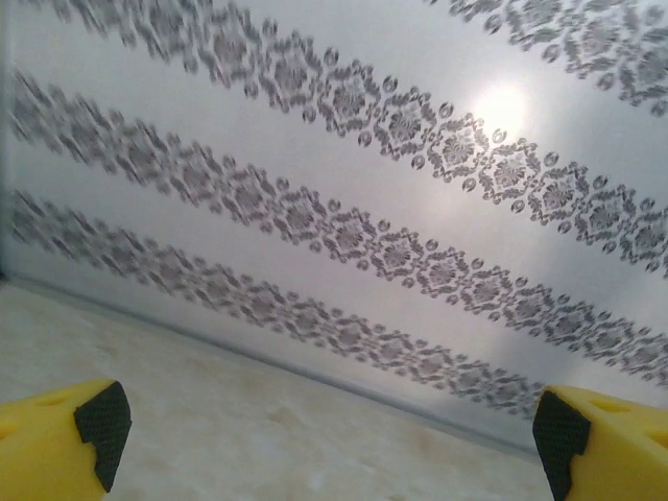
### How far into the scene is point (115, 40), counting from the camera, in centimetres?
~38.0cm.

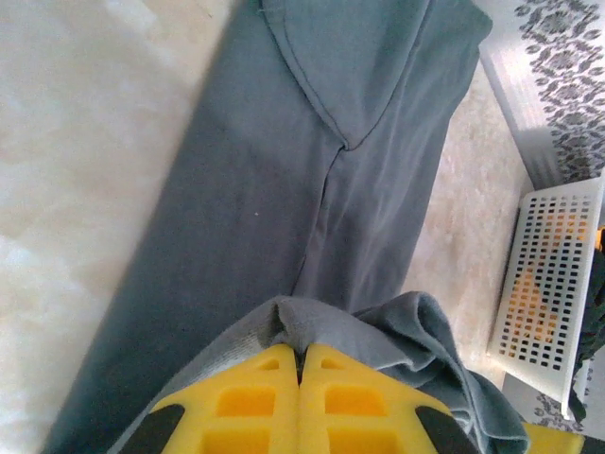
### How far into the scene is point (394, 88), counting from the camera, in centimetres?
~28.4cm.

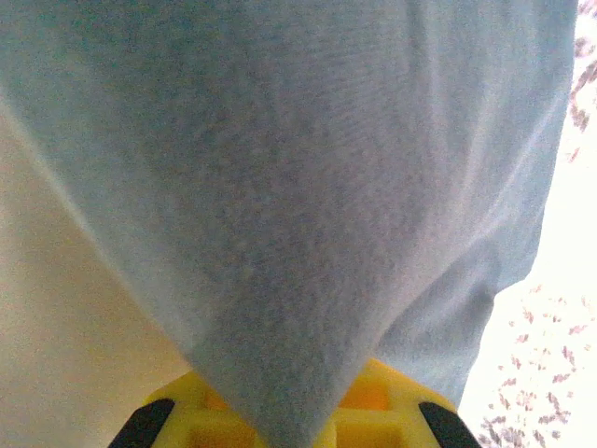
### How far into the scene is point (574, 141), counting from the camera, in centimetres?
~26.3cm.

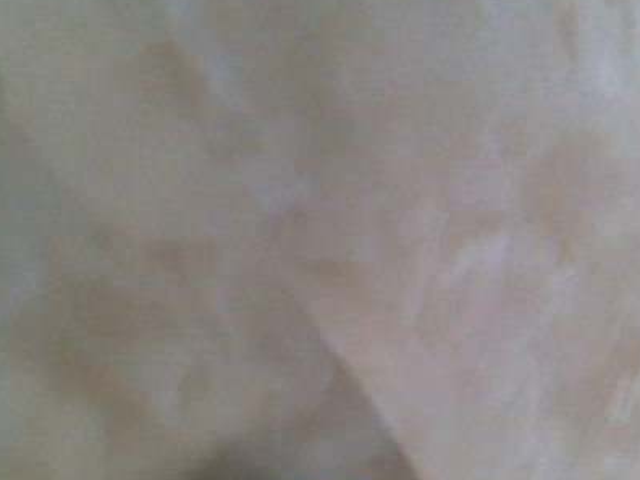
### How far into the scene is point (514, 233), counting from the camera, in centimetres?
~14.9cm.

